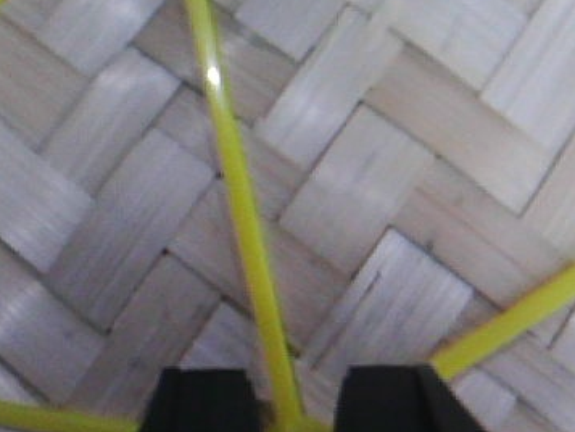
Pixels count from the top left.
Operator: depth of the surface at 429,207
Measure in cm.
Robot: 15.8 centimeters
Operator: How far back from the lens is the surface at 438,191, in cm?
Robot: 15.9 centimeters
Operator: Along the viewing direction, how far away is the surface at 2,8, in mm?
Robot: 167 millimeters
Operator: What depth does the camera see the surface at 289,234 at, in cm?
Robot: 15.4 centimeters
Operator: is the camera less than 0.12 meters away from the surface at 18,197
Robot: no
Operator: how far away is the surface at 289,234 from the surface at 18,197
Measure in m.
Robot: 0.055 meters
